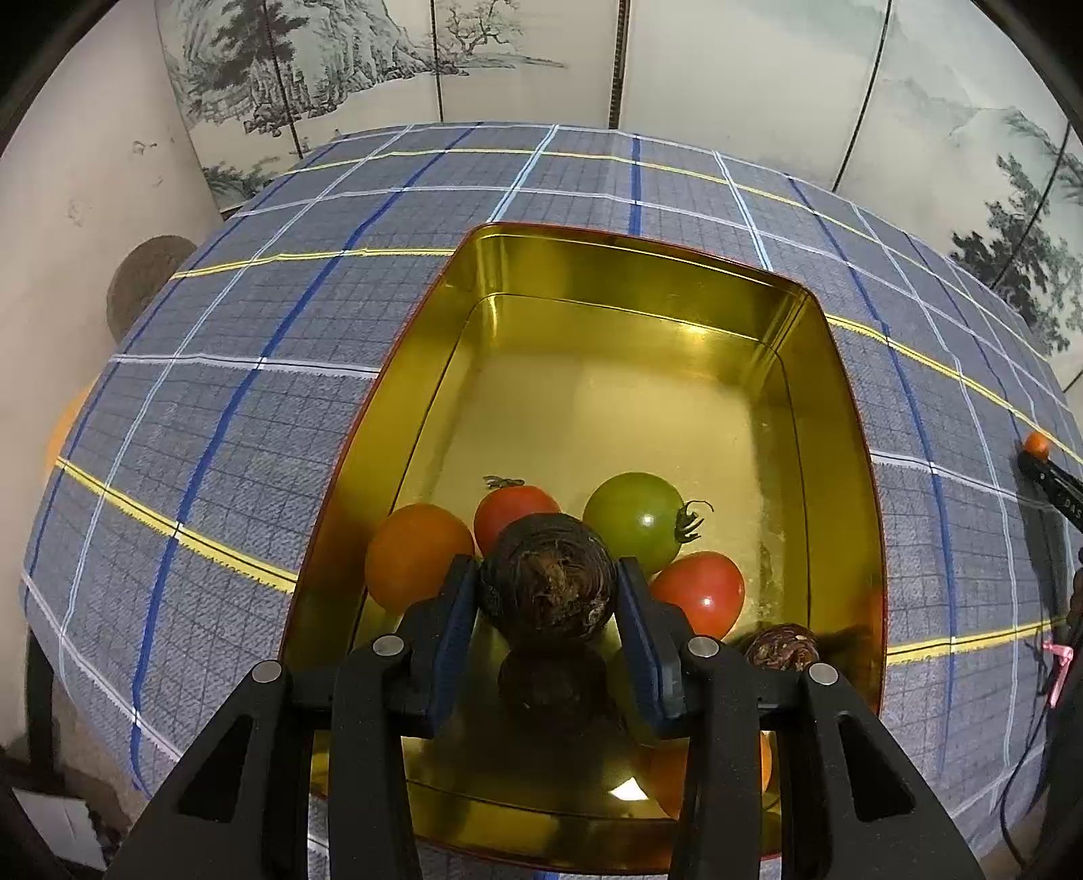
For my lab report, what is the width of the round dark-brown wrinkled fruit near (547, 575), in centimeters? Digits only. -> 3.5
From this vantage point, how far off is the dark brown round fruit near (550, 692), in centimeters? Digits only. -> 10.3
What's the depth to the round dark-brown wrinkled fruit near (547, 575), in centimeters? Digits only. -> 10.1
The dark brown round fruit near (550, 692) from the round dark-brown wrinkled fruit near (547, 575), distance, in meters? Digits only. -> 0.036
